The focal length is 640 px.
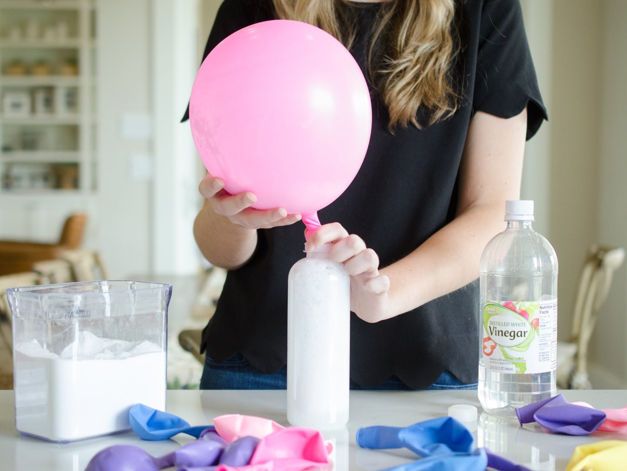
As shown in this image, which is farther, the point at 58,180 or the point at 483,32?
the point at 58,180

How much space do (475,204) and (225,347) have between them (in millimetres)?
433

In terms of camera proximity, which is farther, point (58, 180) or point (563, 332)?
point (58, 180)

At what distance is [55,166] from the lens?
6.32 m

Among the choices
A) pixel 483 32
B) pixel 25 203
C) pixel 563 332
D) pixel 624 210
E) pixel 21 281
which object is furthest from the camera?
pixel 25 203

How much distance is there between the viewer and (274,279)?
0.97 m

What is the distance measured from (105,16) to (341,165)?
447 cm

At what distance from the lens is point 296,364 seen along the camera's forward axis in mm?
701

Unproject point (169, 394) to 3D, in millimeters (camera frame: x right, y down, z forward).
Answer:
(-196, 216, 871)

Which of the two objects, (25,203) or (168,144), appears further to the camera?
(25,203)

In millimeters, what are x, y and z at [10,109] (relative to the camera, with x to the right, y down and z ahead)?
(-2903, -1209, 6124)

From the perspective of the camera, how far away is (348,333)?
71cm

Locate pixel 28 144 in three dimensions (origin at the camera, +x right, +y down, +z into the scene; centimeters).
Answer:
(-282, -89, 630)

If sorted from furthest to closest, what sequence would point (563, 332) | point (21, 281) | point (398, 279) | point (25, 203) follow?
point (25, 203), point (563, 332), point (21, 281), point (398, 279)

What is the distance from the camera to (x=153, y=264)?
4765mm

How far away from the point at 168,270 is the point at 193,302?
216cm

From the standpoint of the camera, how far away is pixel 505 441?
68cm

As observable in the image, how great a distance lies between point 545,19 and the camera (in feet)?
12.8

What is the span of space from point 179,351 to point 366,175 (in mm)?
1444

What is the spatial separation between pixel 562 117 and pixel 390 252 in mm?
3315

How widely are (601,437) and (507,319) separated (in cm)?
16

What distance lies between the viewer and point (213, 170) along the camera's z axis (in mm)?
704

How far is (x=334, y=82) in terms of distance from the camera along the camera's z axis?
0.66 metres
